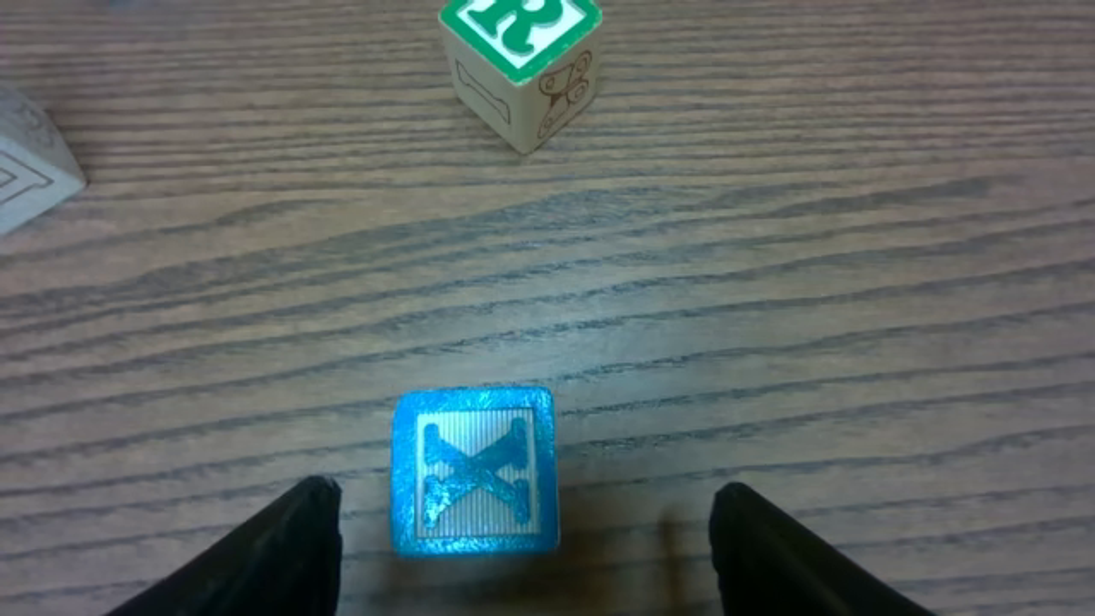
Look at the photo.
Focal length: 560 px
Depth reading at the cream cube at pixel column 522, row 43? Roughly is fine. -> The estimated depth of the cream cube at pixel column 522, row 43 from the camera is 13 cm.
Tell me how wide the blue-and-white cube at pixel column 473, row 435 is. Roughly is fine. -> The width of the blue-and-white cube at pixel column 473, row 435 is 3 cm.
For this image, determine the depth of the blue-and-white cube at pixel column 473, row 435. Roughly is fine. -> The depth of the blue-and-white cube at pixel column 473, row 435 is 10 cm.
